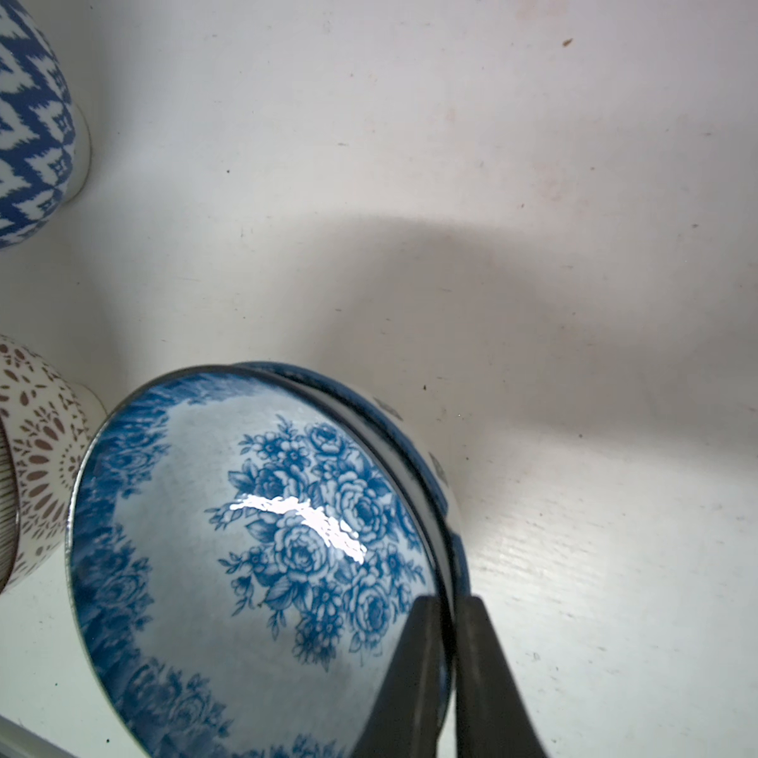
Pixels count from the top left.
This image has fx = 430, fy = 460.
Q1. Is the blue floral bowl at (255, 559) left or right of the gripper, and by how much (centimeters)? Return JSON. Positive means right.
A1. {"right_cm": -6.4}

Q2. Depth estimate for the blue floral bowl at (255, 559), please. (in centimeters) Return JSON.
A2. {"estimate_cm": 14.7}

